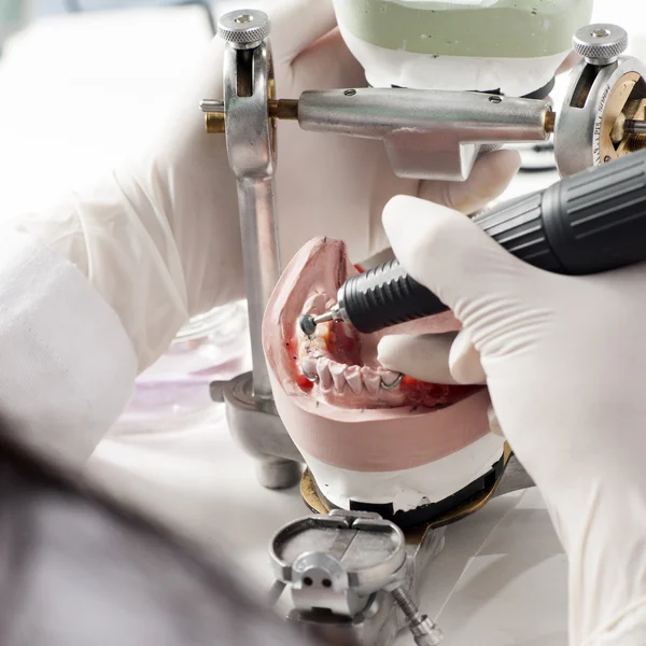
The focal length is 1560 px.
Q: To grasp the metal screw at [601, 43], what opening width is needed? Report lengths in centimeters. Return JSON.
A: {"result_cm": 1.5}
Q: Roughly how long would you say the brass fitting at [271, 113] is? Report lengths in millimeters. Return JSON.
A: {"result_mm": 29}
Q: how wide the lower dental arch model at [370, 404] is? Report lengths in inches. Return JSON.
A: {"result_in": 2.3}
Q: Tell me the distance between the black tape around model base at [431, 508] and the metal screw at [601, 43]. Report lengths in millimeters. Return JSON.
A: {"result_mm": 144}
